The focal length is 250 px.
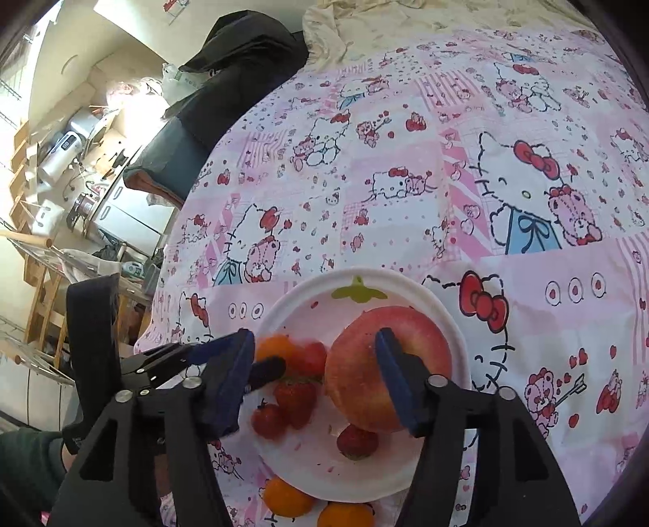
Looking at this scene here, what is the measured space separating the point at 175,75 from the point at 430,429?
4.005ft

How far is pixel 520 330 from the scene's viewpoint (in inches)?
4.86

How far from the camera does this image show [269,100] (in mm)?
473

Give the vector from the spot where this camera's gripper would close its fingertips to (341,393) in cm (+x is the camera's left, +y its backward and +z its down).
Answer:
(-1.5, -0.2, 3.5)

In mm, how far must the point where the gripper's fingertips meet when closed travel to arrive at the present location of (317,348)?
81

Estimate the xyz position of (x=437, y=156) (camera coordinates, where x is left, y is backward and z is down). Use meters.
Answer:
(-0.130, -0.221, -0.119)

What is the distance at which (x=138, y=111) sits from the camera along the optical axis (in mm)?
1966

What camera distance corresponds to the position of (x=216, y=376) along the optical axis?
0.077 meters

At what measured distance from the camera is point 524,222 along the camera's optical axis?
0.141m

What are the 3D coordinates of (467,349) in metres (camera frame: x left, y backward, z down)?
(-0.109, -0.148, 0.057)

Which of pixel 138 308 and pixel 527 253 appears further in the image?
pixel 138 308

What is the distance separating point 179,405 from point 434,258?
191mm

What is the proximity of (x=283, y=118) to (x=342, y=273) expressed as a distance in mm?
401

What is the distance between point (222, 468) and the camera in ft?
0.651

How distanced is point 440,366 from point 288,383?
0.125 m

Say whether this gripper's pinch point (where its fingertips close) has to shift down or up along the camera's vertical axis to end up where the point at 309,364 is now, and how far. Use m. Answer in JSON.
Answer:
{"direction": "down", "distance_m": 0.043}

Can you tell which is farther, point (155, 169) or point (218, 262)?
point (155, 169)

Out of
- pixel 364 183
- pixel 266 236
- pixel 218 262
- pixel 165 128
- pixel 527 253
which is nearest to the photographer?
pixel 527 253

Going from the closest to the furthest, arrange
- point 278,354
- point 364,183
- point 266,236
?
point 278,354, point 364,183, point 266,236

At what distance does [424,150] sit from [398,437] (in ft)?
0.916

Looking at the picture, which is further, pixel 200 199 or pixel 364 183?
pixel 200 199

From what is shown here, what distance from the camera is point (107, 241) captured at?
1.823 metres

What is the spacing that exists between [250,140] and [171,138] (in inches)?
7.92

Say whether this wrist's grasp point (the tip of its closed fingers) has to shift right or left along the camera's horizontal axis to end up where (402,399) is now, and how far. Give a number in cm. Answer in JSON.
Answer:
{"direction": "right", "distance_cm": 2.8}

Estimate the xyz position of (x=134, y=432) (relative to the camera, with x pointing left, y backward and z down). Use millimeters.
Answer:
(52, -47, 47)

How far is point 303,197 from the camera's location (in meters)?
0.307

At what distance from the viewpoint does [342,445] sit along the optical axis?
15.1 centimetres
